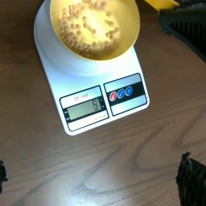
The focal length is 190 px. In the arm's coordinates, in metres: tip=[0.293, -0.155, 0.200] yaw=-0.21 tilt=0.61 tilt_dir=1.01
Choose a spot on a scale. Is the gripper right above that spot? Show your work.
Scale: at (104, 100)
Spot straight below the gripper: (60, 138)
Offset right in the image ≈ 0.067 m
Offset up in the image ≈ 0.061 m
Image right, in the arm's axes = (cos(yaw), sin(yaw)) = (cos(-0.21), sin(-0.21)) = (0.978, -0.208)
Image up, in the arm's axes = (-sin(yaw), cos(yaw)) = (0.208, 0.978)
Move = offset right × image right + offset up × image up = 0.067 × (0.978, -0.208) + 0.061 × (0.208, 0.978) = (0.078, 0.046) m
Target = tip + move = (0.293, -0.155) + (0.078, 0.046) = (0.371, -0.109) m
Length of the move = √(0.078² + 0.046²) = 0.091 m
Lined up (within 0.02 m)? 0.091 ≥ 0.02, so no
